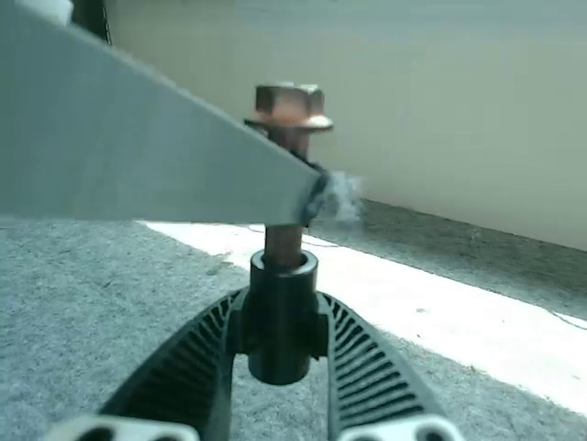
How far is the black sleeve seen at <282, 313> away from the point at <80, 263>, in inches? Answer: It's about 14.2 in.
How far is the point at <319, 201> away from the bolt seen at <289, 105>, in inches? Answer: It's about 1.0 in.
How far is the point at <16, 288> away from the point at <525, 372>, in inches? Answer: It's about 16.5 in.
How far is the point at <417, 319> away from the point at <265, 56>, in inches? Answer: It's about 15.0 in.
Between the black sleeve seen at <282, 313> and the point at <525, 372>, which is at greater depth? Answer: My answer is the point at <525, 372>.
